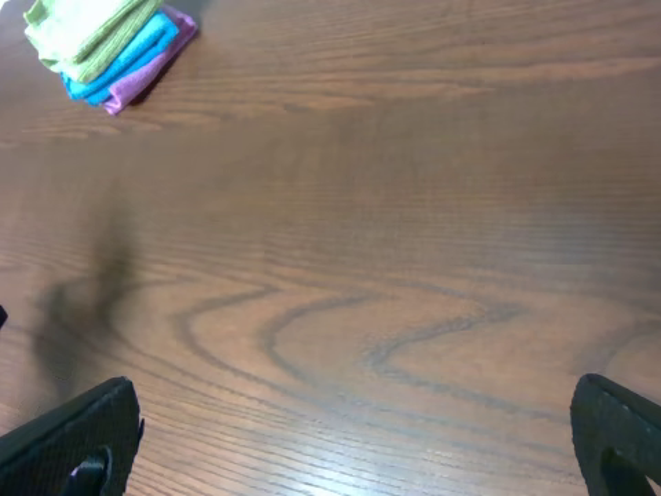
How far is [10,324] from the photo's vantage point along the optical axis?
0.525 meters

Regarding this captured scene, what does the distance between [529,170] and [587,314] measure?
0.111 metres

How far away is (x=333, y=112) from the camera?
16.58 inches

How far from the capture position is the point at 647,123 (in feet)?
0.964

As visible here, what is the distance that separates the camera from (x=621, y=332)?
0.261 m

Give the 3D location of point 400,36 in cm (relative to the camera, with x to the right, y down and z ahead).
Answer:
(6.6, -20.0, 41.7)

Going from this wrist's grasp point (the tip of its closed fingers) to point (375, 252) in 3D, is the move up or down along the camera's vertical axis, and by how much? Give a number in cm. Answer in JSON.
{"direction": "up", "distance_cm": 3.1}

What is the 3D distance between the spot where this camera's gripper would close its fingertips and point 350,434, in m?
0.237

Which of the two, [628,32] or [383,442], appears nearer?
[383,442]

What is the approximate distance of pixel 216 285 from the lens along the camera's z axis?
0.410 meters

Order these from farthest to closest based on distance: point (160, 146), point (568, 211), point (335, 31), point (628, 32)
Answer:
point (160, 146), point (335, 31), point (628, 32), point (568, 211)

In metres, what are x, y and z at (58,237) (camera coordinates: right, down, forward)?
(-0.323, -0.012, 0.541)

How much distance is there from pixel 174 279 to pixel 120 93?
0.841 ft

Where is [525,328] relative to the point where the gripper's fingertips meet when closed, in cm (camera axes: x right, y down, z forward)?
(12.3, 1.8, 19.0)

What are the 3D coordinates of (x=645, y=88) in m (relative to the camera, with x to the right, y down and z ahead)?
(0.222, -0.112, 0.302)

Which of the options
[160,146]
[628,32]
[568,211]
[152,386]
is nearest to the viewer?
[568,211]

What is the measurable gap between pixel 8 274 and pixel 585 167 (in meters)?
0.633

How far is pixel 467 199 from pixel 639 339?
0.472 ft

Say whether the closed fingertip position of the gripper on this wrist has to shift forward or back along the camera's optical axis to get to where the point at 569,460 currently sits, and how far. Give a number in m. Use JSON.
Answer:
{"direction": "forward", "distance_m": 0.156}

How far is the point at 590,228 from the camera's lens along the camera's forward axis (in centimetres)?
28.8

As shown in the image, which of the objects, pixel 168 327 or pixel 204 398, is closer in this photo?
pixel 204 398

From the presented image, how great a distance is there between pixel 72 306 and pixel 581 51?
53.8cm

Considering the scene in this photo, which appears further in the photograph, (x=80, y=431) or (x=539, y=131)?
(x=539, y=131)

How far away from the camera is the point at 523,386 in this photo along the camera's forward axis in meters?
0.274

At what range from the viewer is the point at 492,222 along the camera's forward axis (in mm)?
318

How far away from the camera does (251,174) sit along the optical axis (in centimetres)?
43.8

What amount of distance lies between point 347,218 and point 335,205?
0.060 ft
